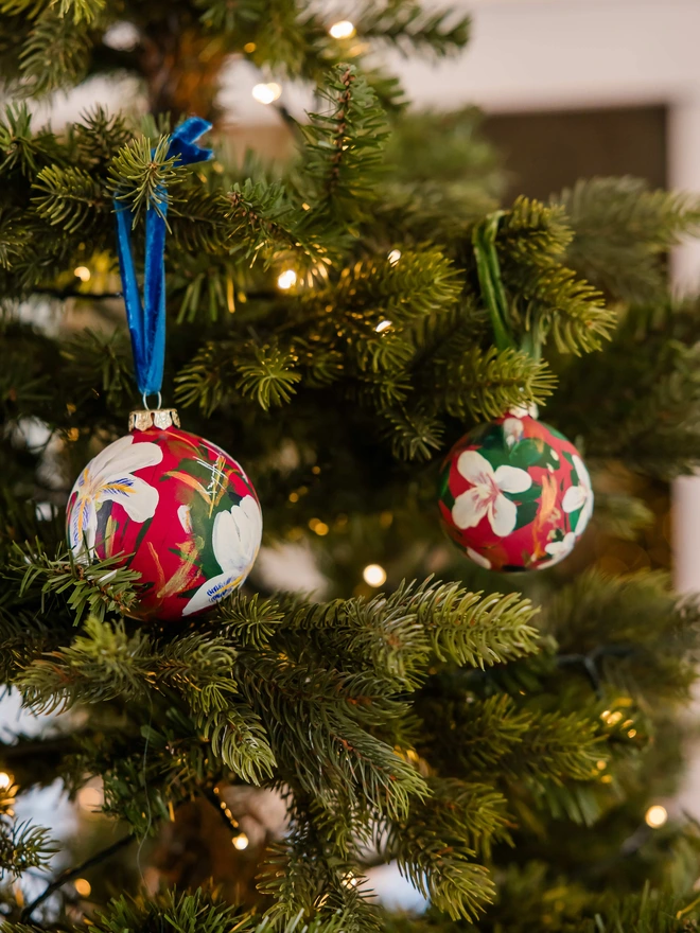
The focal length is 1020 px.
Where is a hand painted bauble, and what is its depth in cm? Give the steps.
Location: (167, 515)
Endpoints: (109, 445), (230, 592)
Span in pixels = sqrt((230 - 109)^2 + (592 - 445)^2) = 190 px
Physical span ≈ 7.9 cm
Distance = focal length * physical span / span in pixels = 1020 * 7.9 / 190 = 42.4 cm
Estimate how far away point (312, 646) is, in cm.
43.4
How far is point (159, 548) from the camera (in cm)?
41.7
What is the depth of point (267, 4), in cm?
53.0
